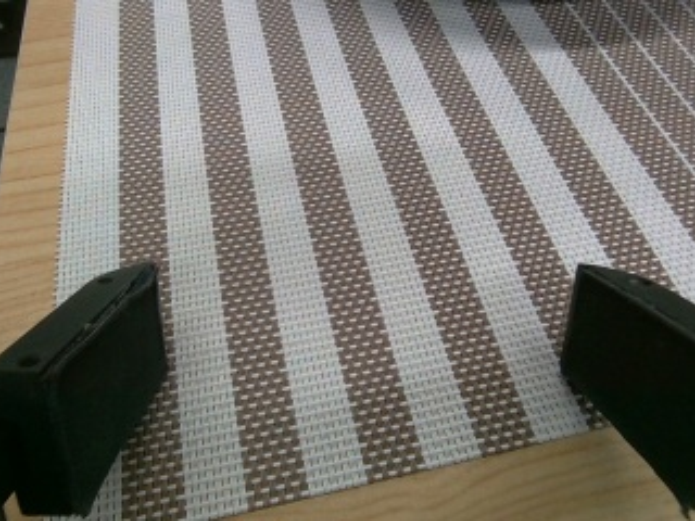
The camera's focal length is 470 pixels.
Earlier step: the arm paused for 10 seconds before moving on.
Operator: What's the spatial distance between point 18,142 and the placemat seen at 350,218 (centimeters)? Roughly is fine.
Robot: 9 centimeters
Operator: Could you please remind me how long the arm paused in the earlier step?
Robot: 10 seconds
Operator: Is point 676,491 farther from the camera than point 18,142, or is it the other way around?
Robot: point 18,142
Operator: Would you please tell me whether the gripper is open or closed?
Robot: The gripper is open.
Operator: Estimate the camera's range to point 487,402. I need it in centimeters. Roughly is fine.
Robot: 10 centimeters
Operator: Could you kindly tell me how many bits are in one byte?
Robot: Eight bits
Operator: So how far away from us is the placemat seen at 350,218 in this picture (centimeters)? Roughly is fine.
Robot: 12 centimeters
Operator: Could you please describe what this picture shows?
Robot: A brown and white striped woven mat lies on a light wooden surface, with two black gripper fingers at the left and right edges.
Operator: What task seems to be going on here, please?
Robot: Unclear; perhaps approaching a tabletop
